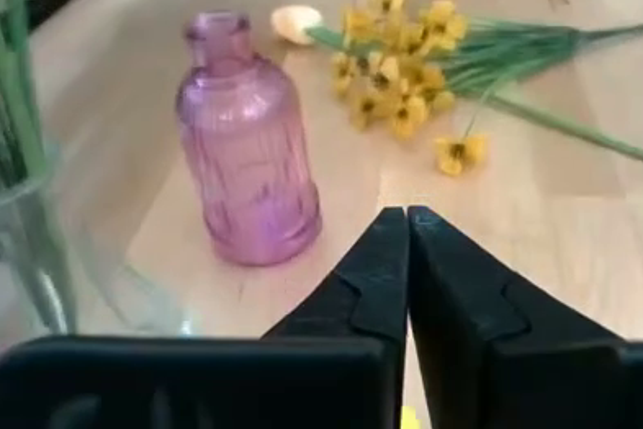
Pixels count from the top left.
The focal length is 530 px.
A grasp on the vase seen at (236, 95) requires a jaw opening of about 2.2 inches.
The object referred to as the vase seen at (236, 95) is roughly 5.2 inches long.
